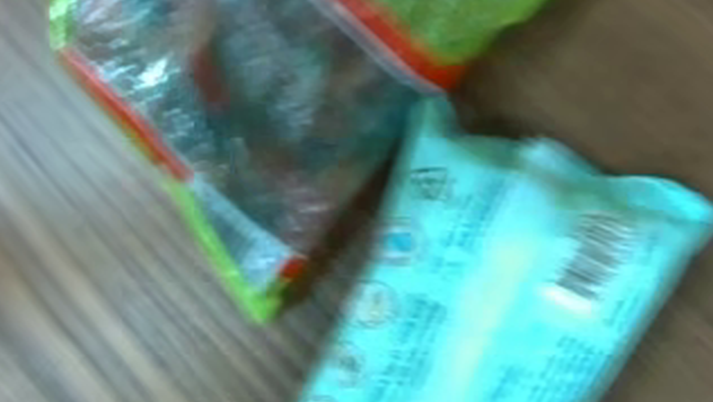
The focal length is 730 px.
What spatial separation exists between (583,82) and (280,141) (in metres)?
0.089

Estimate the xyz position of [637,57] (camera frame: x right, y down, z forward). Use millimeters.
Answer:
(80, -41, 201)

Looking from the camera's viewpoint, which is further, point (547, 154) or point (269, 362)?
point (269, 362)

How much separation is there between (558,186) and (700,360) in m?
0.065

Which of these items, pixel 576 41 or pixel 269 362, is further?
pixel 269 362

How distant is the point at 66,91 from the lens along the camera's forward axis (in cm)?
27.6

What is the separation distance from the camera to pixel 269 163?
0.218m

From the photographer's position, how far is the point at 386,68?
7.95 inches

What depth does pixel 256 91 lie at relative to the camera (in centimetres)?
21.5

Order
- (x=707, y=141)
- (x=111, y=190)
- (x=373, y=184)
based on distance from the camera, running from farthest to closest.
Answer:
1. (x=111, y=190)
2. (x=373, y=184)
3. (x=707, y=141)

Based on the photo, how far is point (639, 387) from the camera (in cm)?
20.5

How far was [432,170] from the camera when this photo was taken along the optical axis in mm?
197

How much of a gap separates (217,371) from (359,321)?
0.257 feet

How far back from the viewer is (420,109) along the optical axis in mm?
206

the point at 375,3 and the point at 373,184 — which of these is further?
the point at 373,184

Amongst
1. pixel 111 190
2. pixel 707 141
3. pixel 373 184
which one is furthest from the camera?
pixel 111 190

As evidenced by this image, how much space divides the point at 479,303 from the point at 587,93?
2.72 inches

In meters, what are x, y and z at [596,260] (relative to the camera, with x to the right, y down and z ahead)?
(0.062, 0.015, 0.185)

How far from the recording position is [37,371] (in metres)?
0.287

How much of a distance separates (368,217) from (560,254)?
68 mm

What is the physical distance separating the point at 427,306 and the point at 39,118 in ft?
0.568

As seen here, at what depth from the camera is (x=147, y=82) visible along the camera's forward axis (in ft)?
0.734

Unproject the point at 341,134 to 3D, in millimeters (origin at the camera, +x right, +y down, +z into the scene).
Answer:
(-4, -19, 210)
